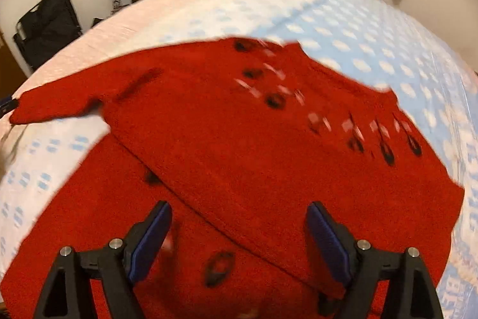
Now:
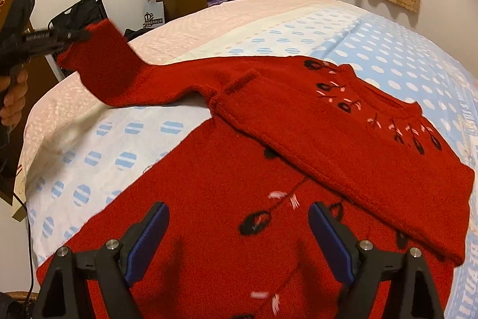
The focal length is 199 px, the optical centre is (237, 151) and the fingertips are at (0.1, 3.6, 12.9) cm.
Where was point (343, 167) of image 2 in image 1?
[245, 195]
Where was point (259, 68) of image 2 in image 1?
[176, 59]
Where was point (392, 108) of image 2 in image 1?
[352, 98]
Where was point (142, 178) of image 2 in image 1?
[53, 202]
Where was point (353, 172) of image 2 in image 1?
[260, 203]
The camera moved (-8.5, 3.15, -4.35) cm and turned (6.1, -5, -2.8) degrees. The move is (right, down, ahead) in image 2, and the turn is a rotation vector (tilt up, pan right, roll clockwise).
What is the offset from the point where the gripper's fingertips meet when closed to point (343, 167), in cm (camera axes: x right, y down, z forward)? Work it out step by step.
In image 1: (245, 195)
Lens distortion: too large to triangulate
Depth by eye ≈ 17.1 cm
Right of the camera ≈ 10.2 cm
Down from the camera ≈ 1.5 cm
From the fingertips = (right, down, depth) - fingertips = (10.2, 1.5, 17.1) - (0.1, 3.6, 12.9) = (10.1, -2.1, 4.2) cm
Would closing now pinch that exact spot? no
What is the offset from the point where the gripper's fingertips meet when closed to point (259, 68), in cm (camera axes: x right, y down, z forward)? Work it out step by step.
In image 1: (176, 59)
Lens distortion: too large to triangulate
Depth by eye ≈ 28.7 cm
Right of the camera ≈ 3.5 cm
Down from the camera ≈ -12.8 cm
From the fingertips = (right, down, depth) - fingertips = (3.5, -12.8, 28.7) - (0.1, 3.6, 12.9) = (3.4, -16.4, 15.8) cm
Would closing now pinch that exact spot? no
